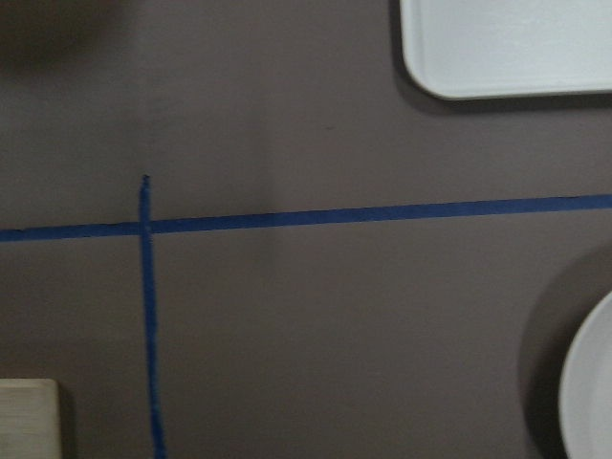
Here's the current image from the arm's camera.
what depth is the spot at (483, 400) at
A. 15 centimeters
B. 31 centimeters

B

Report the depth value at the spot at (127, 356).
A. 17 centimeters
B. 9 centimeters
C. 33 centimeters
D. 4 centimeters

C

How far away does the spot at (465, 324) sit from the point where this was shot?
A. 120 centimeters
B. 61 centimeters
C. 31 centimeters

C

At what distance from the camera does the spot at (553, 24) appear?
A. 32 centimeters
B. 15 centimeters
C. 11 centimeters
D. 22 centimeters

A

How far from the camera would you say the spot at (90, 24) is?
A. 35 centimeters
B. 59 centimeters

A

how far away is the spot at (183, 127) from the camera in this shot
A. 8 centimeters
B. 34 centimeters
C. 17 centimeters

B

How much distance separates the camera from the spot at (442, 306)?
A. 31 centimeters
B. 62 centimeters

A

